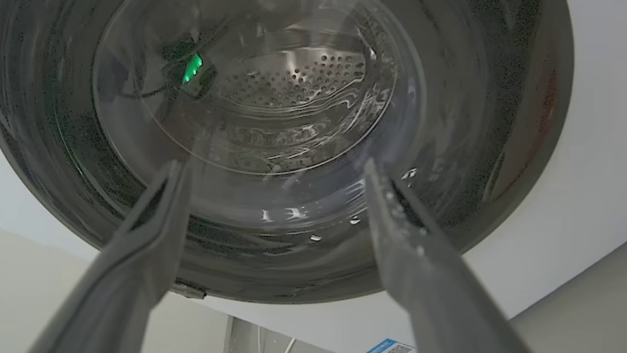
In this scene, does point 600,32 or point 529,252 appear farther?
point 529,252

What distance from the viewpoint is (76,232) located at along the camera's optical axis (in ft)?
1.472

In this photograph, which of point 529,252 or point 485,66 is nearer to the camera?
point 485,66

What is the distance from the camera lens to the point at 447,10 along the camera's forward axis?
0.322 meters

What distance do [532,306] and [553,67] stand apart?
43.8cm

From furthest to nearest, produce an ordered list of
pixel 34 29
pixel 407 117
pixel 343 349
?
pixel 343 349
pixel 407 117
pixel 34 29

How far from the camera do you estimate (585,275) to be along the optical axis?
0.612m

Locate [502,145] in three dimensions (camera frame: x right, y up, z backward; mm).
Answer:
(163, 27, -393)

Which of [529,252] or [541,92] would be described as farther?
[529,252]

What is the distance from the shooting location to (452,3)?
0.317 metres

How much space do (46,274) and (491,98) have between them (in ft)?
4.205

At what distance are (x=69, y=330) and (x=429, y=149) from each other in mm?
385

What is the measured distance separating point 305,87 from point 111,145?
205 millimetres

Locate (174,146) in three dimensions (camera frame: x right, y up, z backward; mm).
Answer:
(-152, 33, -463)

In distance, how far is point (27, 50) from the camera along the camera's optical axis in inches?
12.84

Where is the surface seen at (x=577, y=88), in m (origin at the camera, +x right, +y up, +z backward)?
(0.240, 0.081, -0.413)

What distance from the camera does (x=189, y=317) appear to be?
141.0 centimetres

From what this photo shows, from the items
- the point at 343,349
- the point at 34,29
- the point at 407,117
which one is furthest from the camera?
the point at 343,349

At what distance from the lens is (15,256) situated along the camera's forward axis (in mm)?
1171

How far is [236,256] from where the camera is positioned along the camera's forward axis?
0.503 metres

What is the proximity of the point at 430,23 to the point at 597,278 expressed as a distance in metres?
0.455

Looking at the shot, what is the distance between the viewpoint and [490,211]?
43.6 centimetres

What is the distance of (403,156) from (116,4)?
292 millimetres
